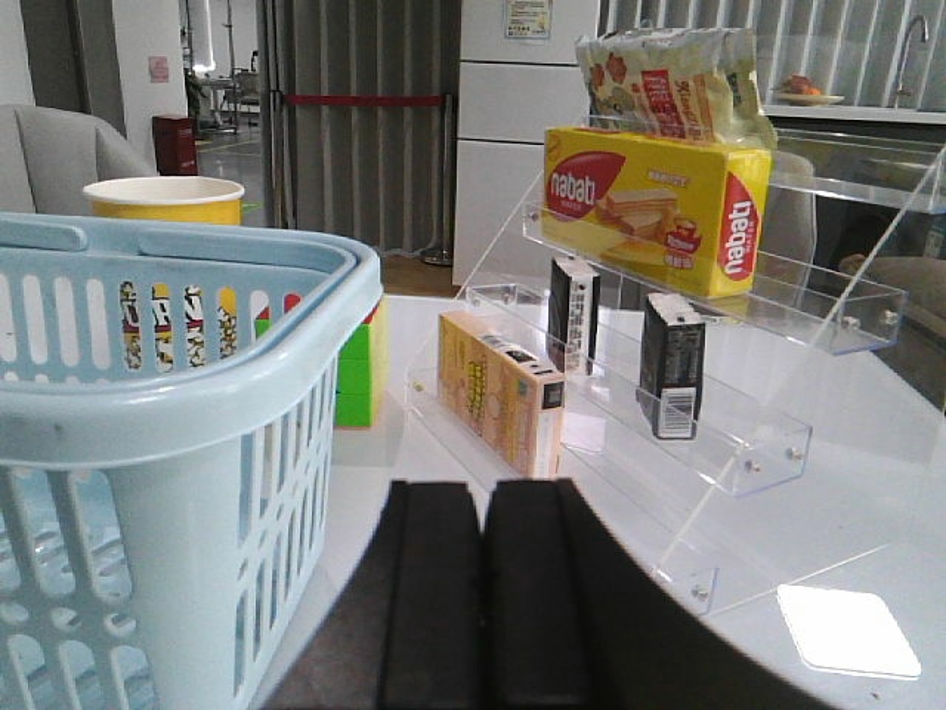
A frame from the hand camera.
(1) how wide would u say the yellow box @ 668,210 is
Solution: approximately 9.1 centimeters
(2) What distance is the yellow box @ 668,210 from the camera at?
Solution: approximately 47.1 centimeters
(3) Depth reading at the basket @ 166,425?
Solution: approximately 20.5 centimeters
